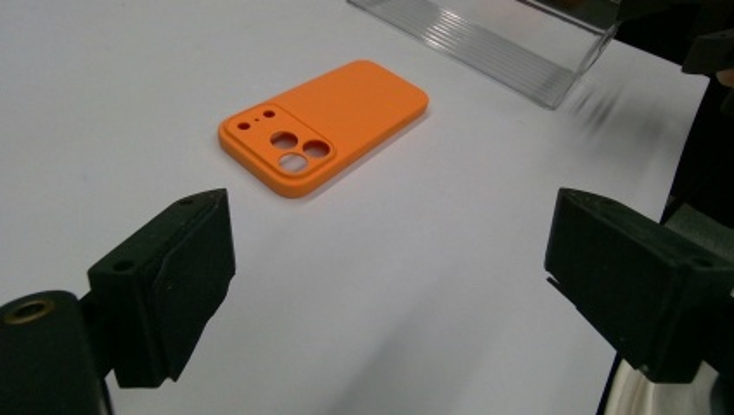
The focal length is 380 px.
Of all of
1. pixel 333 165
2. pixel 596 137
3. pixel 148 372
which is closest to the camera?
pixel 148 372

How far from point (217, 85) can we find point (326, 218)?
0.144 meters

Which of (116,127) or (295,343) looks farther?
(116,127)

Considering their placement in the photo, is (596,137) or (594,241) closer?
(594,241)

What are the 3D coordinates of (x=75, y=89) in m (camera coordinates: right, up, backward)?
(-0.194, 0.079, -0.248)

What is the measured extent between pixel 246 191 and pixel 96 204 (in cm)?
7.5

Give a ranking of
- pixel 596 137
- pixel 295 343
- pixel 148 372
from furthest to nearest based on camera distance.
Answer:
pixel 596 137, pixel 295 343, pixel 148 372

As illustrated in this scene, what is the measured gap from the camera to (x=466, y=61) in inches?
14.42

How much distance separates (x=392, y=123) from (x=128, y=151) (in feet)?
0.545

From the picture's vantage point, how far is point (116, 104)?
245 mm

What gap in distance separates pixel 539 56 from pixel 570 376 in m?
0.344

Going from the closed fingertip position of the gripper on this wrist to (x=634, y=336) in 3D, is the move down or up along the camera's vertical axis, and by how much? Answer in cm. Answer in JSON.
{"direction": "down", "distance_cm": 2.3}

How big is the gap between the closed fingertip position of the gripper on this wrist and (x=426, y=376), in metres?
0.093

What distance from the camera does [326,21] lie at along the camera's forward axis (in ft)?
1.230

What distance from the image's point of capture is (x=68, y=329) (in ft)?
0.183

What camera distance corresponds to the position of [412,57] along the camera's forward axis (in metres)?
0.357

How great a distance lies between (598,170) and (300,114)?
0.757ft

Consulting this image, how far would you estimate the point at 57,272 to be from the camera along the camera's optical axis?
168 millimetres

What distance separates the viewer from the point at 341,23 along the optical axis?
377mm

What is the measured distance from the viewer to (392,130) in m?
0.265

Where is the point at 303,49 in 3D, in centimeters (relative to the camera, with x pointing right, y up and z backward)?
(-5.6, 14.0, -33.1)

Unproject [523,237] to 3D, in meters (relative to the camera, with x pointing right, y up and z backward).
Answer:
(0.097, -0.019, -0.232)

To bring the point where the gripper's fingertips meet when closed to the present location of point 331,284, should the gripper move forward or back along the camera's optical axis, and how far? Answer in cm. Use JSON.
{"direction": "forward", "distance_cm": 7.6}

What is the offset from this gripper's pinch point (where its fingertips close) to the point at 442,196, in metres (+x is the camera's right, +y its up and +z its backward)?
(0.039, 0.009, -0.131)

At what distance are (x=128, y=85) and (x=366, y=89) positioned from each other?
167 mm

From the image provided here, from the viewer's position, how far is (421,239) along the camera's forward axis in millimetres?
217

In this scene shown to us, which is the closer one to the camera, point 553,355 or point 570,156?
point 553,355
